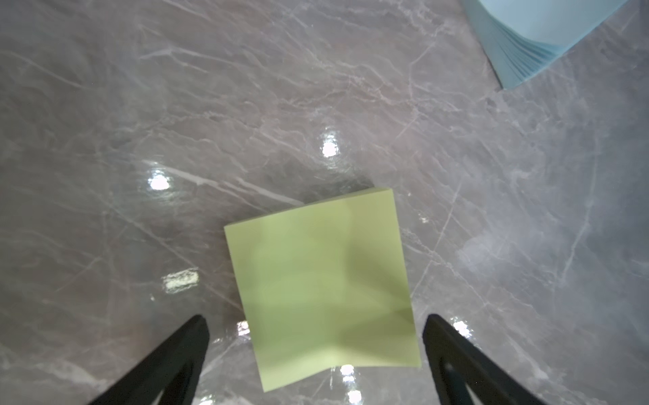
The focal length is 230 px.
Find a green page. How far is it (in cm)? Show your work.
Pixel: (316, 256)
Opposite edges: (242, 303), (406, 275)
Apparent span = √((406 - 242)² + (303 - 275)²) = 166 px
Real span ≈ 7.3 cm
Depth = focal length · real span / apparent span = 230 · 7.3 / 166 = 10.1 cm
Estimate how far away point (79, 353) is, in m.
0.102
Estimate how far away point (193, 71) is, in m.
0.102
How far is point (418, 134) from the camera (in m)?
0.122
